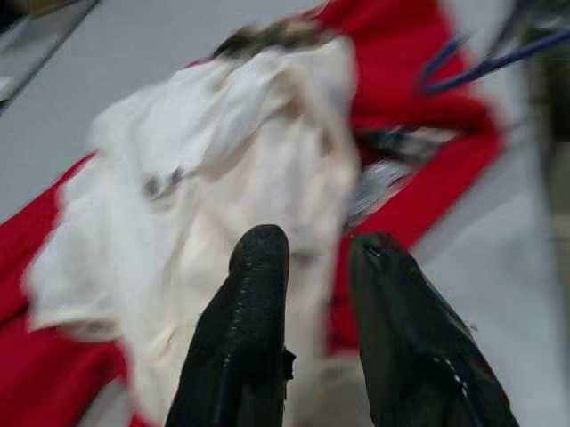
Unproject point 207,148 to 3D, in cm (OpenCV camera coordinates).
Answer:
(-5.5, -4.4, 23.6)

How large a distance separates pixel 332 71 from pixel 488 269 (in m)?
0.157

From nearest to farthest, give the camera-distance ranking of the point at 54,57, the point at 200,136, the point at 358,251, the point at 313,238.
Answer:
the point at 358,251, the point at 313,238, the point at 200,136, the point at 54,57

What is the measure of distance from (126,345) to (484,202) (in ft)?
0.652

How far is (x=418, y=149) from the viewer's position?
213 millimetres

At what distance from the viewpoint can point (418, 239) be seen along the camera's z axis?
0.191 metres

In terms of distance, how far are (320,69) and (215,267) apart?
5.95 inches

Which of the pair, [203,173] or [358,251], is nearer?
[358,251]

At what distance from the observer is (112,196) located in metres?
0.242

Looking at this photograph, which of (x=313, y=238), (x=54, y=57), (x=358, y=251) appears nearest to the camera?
(x=358, y=251)

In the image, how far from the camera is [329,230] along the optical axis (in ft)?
0.627

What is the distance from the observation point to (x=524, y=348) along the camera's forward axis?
0.153 meters

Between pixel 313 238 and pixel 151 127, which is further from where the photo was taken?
pixel 151 127

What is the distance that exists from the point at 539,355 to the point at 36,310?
26.4 cm

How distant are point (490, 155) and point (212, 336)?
187 mm

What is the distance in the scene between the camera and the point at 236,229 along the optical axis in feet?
0.635

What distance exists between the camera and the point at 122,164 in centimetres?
25.5

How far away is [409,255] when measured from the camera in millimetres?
81

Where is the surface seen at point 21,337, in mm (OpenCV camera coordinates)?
(-176, 79, 237)

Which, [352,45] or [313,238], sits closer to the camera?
[313,238]

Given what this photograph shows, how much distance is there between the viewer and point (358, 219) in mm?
201

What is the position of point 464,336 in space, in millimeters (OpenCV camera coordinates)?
(30, 21, 62)

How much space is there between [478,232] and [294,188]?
9.8 centimetres
